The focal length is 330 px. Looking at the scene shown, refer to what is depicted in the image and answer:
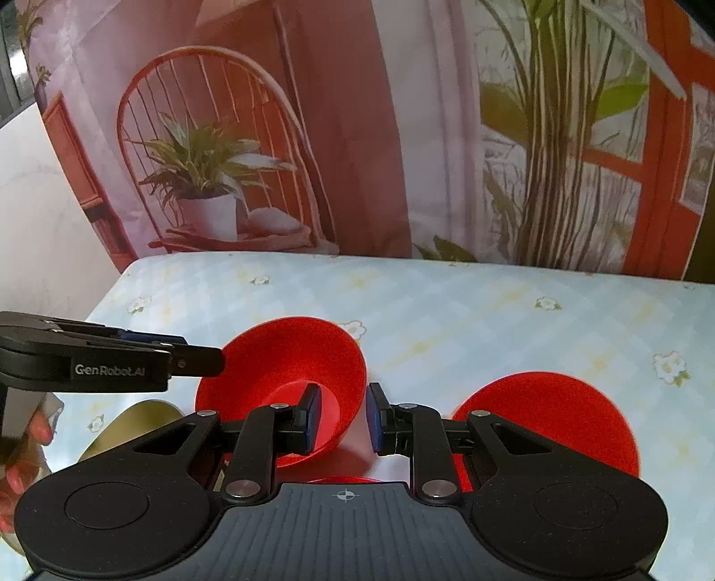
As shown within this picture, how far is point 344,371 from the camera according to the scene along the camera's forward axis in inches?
8.97

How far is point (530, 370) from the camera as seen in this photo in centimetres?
22.7

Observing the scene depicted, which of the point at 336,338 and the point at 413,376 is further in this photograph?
the point at 413,376

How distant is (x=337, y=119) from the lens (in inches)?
13.42

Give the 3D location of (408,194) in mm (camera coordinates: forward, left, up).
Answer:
(385, -80, 144)

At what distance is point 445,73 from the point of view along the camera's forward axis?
0.856ft

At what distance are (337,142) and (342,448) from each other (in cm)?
33.1

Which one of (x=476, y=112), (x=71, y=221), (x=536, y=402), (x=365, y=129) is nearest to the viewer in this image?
(x=536, y=402)

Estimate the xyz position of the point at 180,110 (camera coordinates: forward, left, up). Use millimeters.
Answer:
(387, 238, 299)

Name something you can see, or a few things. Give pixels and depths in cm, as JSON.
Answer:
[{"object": "flowered cloth", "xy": [447, 313], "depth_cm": 29.1}, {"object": "olive-green dish", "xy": [130, 425], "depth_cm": 21.1}]

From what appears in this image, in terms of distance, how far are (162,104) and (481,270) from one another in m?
0.51

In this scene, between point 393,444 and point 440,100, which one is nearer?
point 393,444

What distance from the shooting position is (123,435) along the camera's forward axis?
0.21m

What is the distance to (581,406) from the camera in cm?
15.4

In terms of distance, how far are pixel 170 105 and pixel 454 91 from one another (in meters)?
0.40

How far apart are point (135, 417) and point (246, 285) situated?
8.37 inches

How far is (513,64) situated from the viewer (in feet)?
0.73

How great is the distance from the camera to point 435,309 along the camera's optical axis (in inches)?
11.72
